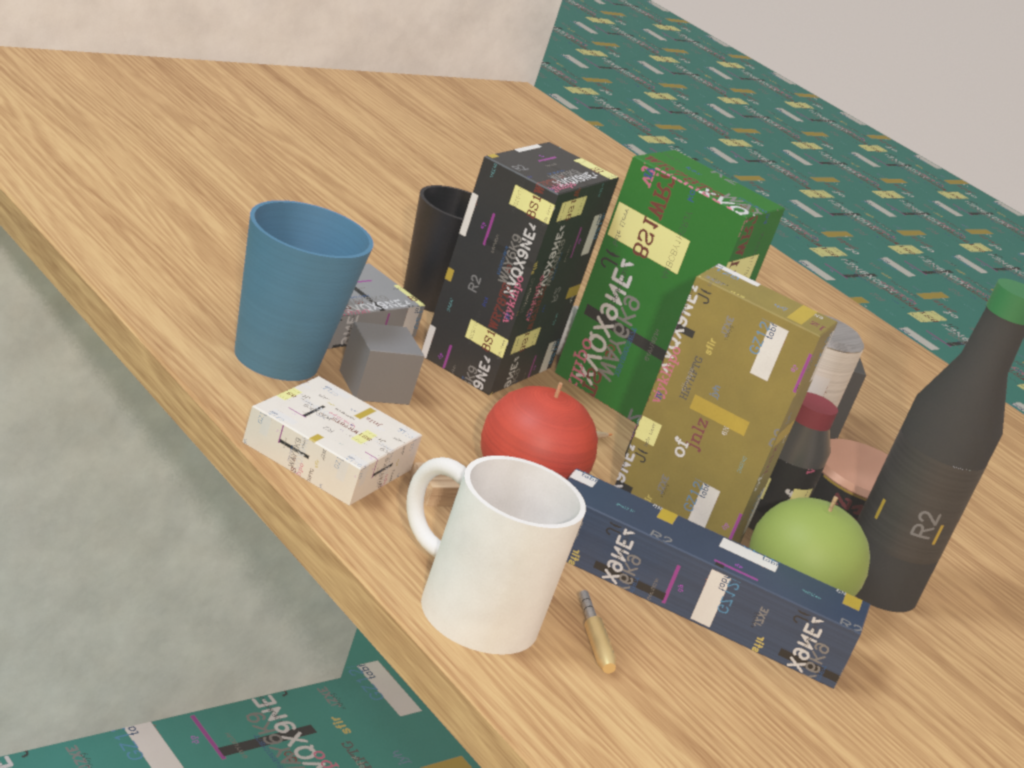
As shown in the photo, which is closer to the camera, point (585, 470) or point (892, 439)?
point (585, 470)

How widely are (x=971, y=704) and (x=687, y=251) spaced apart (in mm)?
369

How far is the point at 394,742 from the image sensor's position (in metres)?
2.277

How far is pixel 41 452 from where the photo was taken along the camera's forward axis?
71.37 inches

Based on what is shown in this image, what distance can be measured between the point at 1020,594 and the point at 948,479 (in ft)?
0.583

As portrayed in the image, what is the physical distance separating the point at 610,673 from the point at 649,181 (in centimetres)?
40.1

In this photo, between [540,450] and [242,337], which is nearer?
[540,450]

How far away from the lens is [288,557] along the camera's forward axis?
2.158 metres

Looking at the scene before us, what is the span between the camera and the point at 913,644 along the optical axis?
1.076 m

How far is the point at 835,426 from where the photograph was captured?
4.227 feet

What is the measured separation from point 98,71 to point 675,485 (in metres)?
0.767

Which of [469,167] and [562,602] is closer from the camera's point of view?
[562,602]

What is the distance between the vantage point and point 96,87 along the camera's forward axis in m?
1.510

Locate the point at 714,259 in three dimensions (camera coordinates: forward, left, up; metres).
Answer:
(1.171, -0.144, 0.088)

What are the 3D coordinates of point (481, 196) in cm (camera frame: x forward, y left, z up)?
(116.6, 2.2, 13.3)

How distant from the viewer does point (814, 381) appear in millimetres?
1142

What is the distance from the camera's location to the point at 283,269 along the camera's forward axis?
1080 mm
